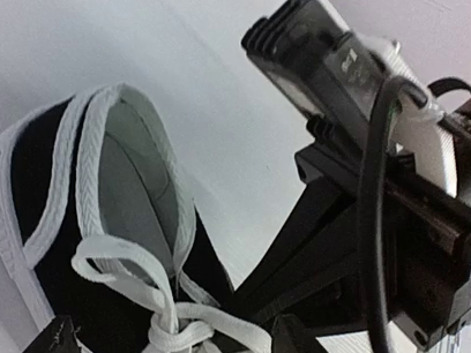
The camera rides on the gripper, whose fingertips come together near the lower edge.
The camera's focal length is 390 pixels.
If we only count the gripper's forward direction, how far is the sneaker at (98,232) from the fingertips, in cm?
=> 4.1
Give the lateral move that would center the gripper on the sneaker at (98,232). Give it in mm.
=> left by 27
